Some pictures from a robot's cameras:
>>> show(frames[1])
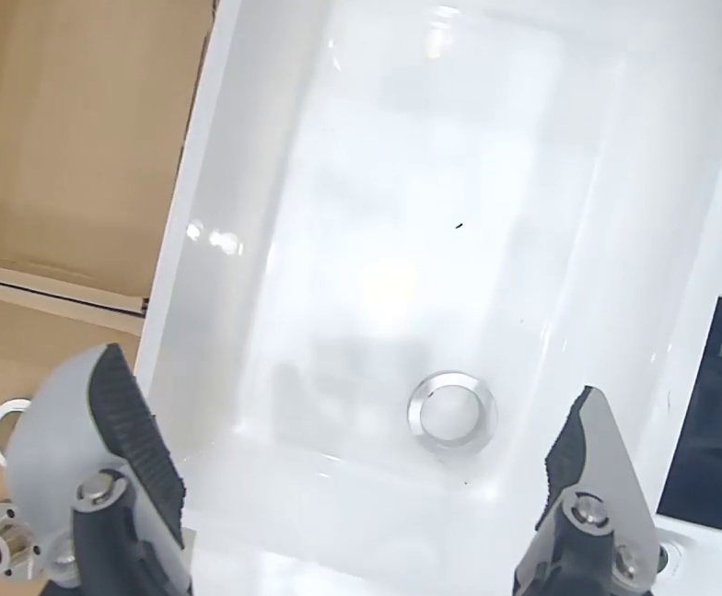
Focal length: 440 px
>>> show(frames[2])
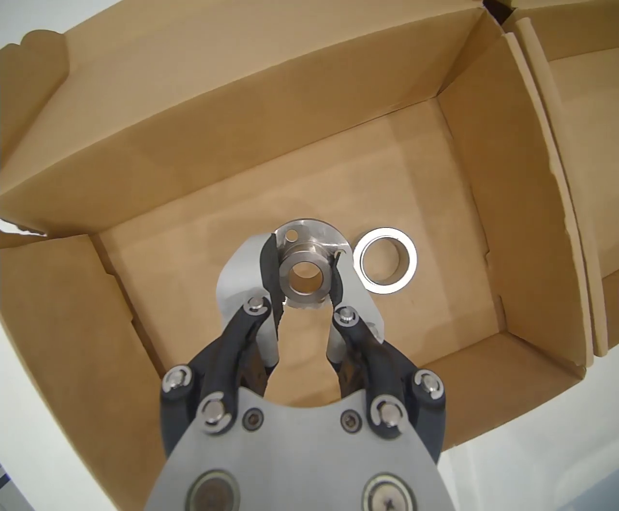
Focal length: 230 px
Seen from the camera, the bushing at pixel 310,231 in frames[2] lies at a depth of 5.1 inches.
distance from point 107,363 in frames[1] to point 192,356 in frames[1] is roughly 4.1 inches
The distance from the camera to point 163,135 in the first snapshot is 10.9 inches.
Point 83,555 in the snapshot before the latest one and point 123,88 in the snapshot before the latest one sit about 11.5 inches from each other.
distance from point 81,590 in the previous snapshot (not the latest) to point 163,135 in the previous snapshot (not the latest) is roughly 10.6 inches
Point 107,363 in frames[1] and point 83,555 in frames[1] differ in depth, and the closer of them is point 83,555 in frames[1].
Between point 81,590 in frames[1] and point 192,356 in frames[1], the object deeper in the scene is point 192,356 in frames[1].
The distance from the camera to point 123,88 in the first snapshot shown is 11.1 inches.
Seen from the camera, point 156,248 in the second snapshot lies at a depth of 7.0 inches.
